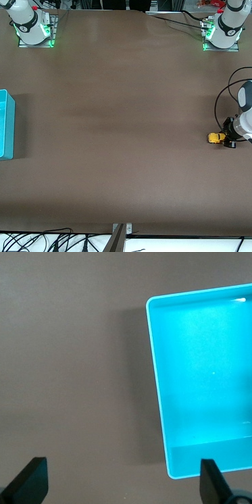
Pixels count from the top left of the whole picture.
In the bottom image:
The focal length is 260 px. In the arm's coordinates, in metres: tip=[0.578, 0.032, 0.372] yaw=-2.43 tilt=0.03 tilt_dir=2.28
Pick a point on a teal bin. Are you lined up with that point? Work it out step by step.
Teal bin: pixel (223, 376)
Where the gripper would land: (136, 372)
Error right in the image: about 0.175 m
Error up in the image: about -0.010 m
Image right, in the arm's axes = (cos(yaw), sin(yaw)) = (cos(-2.43), sin(-2.43)) = (-0.757, -0.653)
Image up, in the arm's axes = (-sin(yaw), cos(yaw)) = (0.653, -0.757)
Move = error right * image right + error up * image up = 0.175 * (-0.757, -0.653) + (-0.010) * (0.653, -0.757) = (-0.139, -0.107) m
Goal = tip + move = (0.578, 0.032) + (-0.139, -0.107) = (0.439, -0.075) m
Distance to move = sqrt((-0.139)^2 + (-0.107)^2) = 0.175 m
Lined up (within 0.02 m)? 0.175 >= 0.02, so no
